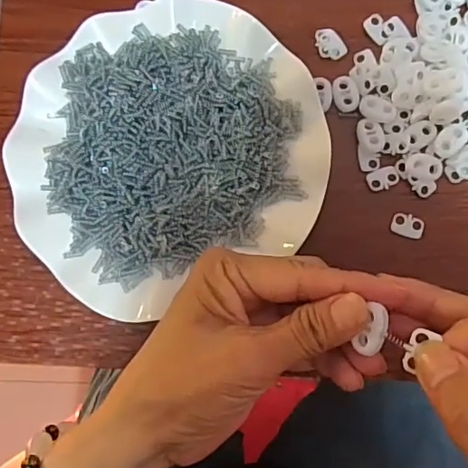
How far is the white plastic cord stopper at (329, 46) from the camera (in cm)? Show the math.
Edges: (314, 45), (346, 45)
Real span ≈ 2.0 cm
Apparent span = 346 - 314 = 32 px
Focal length ≈ 520 px
Depth = focal length * real span / apparent span = 520 * 2.0 / 32 = 32.5 cm
